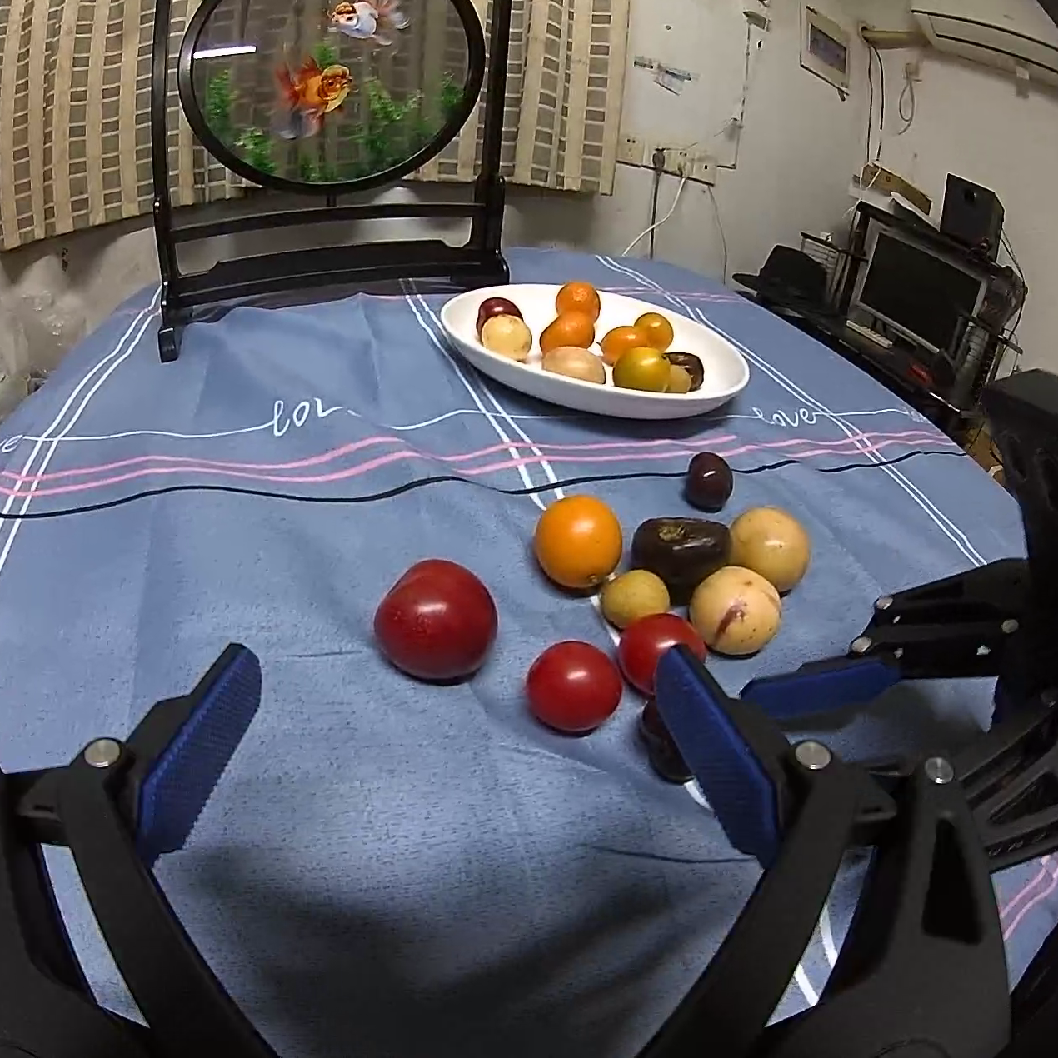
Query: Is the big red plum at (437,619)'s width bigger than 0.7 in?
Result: yes
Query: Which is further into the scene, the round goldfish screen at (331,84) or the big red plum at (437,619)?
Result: the round goldfish screen
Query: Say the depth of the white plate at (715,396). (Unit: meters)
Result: 0.298 m
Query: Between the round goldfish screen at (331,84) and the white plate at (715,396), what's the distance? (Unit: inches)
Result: 17.3 in
